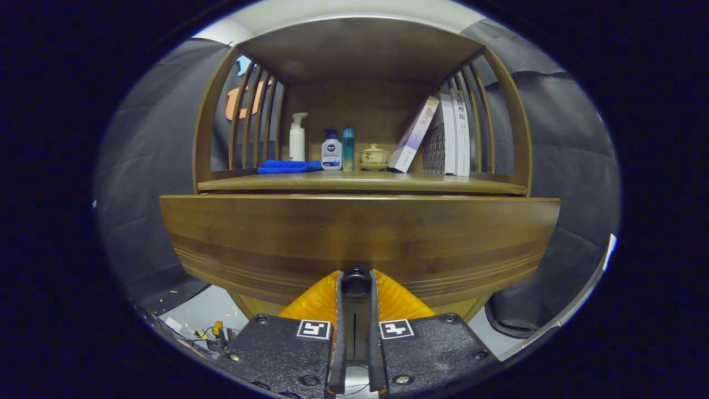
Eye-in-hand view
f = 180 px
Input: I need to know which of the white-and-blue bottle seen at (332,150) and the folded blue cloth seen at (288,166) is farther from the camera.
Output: white-and-blue bottle
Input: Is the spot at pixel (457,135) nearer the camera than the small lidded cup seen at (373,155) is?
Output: Yes.
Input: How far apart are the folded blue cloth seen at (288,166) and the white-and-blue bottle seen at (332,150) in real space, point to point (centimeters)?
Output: 14.8
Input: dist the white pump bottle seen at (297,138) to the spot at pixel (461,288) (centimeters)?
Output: 51.8
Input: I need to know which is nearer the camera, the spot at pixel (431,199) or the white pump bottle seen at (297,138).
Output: spot at pixel (431,199)
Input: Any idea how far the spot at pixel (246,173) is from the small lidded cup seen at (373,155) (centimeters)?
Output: 32.2
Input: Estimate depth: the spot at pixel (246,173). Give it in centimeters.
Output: 34.7
